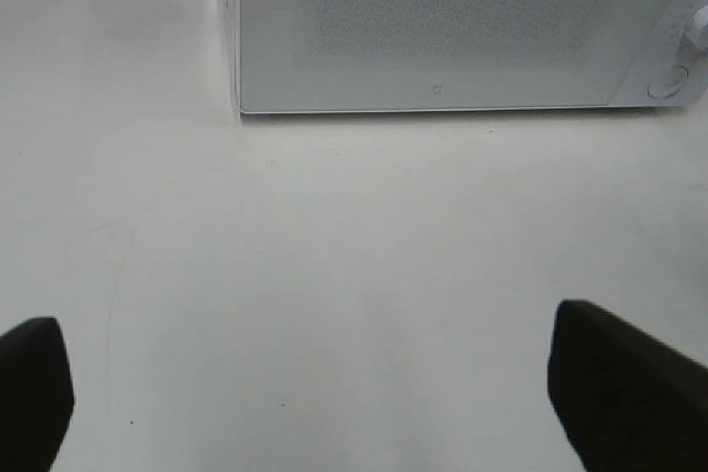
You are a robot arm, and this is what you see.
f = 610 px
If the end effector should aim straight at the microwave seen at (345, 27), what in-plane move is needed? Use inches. right 1.3 inches / up 1.5 inches
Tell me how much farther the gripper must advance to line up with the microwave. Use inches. 15.5 inches
